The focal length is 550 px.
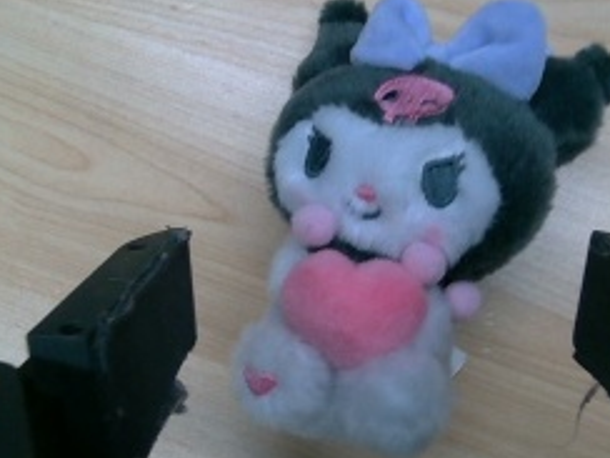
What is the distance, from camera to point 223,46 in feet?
0.61

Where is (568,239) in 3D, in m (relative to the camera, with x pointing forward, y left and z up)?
(0.165, -0.083, -0.003)

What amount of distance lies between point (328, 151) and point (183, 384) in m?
0.08

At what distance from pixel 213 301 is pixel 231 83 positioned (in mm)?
71

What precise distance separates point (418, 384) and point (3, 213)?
13.9cm

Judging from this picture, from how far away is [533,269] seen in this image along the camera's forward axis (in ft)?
0.54

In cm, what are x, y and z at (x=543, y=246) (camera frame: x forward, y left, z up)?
(16.4, -7.4, -0.5)

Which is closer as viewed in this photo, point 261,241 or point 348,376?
point 348,376

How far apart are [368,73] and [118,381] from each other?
0.296 feet

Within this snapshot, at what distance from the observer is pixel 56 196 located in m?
0.18

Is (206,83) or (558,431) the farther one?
(206,83)

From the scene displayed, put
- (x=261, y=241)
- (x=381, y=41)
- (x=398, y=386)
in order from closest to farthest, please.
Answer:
1. (x=398, y=386)
2. (x=381, y=41)
3. (x=261, y=241)

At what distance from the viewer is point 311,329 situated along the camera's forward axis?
0.11 metres

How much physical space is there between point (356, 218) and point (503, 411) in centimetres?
8.0

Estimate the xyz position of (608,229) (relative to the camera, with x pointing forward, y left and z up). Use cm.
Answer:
(16.4, -9.6, 0.0)

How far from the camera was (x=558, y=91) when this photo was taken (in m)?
0.14

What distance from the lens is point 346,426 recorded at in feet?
0.37

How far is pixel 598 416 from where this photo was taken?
0.501 feet

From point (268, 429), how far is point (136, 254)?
0.291 ft

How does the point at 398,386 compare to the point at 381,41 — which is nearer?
the point at 398,386

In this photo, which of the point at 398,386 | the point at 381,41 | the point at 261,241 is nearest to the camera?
the point at 398,386

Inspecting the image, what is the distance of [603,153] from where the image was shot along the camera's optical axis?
0.557 ft

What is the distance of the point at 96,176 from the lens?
0.581ft
